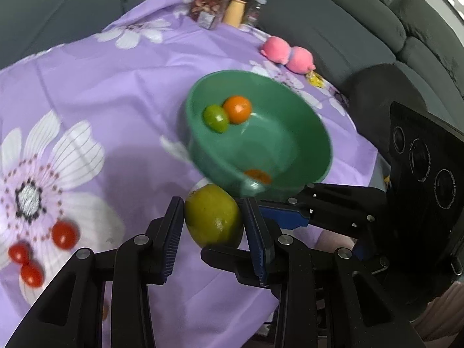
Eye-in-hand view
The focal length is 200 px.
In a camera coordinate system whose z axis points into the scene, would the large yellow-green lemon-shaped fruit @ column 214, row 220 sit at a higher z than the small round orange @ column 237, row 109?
no
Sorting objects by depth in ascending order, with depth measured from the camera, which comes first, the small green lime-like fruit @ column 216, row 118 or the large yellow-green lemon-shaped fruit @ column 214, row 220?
the large yellow-green lemon-shaped fruit
